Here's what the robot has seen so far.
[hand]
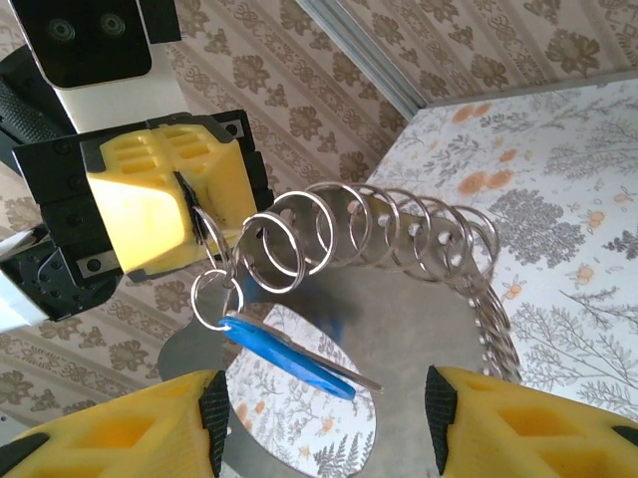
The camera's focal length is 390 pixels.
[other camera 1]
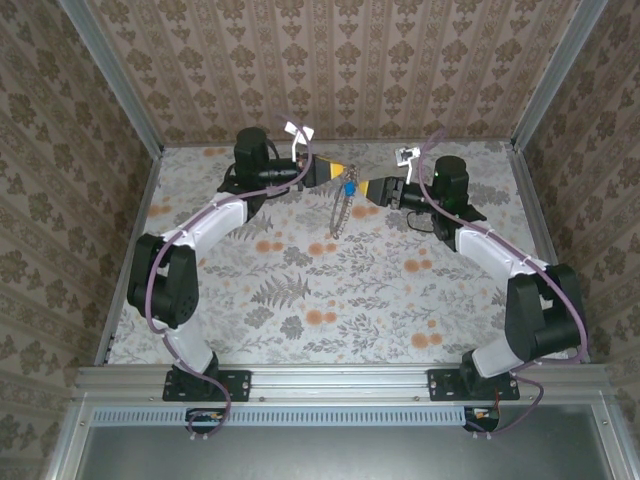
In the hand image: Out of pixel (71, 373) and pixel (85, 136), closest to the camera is pixel (85, 136).
